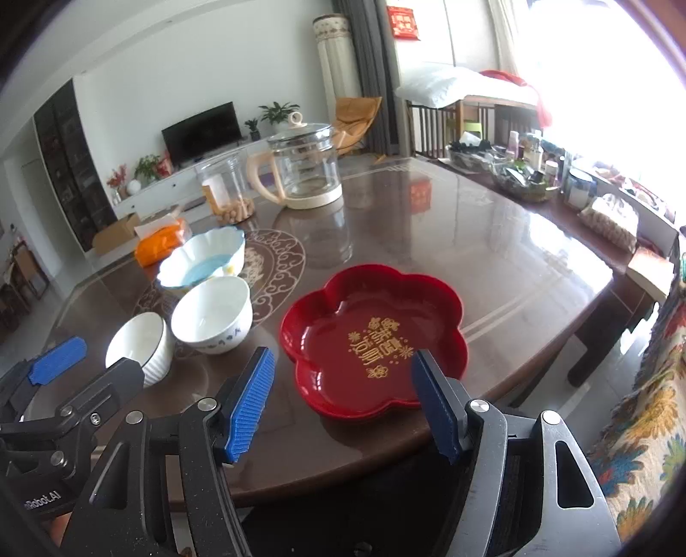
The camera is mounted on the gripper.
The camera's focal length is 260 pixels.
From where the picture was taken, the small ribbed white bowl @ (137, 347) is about 29.0 cm away.
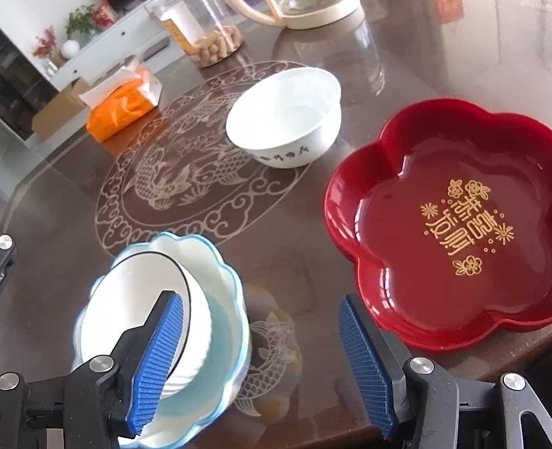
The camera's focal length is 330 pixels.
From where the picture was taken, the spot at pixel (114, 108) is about 52.2 cm away.
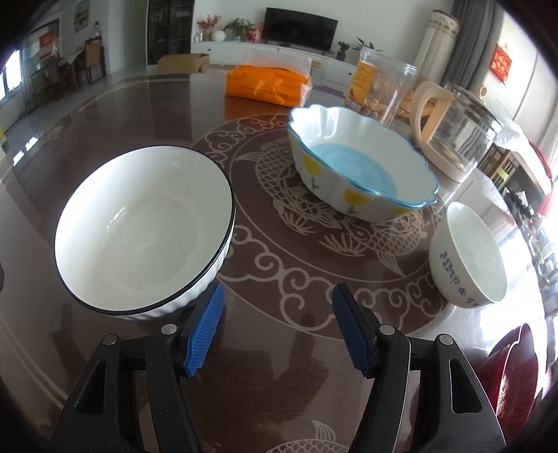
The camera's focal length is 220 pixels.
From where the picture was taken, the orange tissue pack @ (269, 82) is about 30.5 cm away.
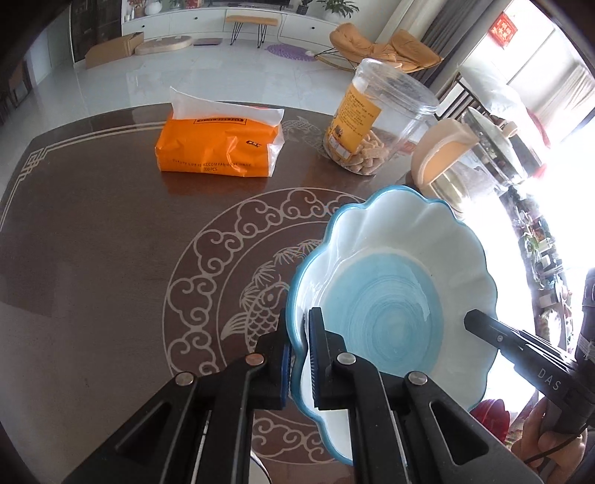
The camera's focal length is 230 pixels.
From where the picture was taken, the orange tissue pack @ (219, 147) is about 22.2 cm away.
